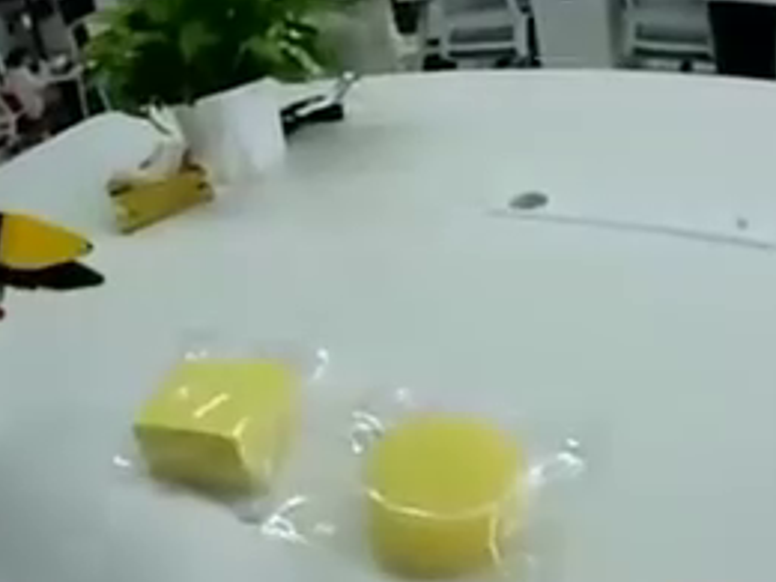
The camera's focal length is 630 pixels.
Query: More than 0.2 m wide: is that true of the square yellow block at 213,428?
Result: No
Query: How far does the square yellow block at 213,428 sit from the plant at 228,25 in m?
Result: 0.593 m
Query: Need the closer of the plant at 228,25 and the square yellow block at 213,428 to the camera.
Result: The square yellow block
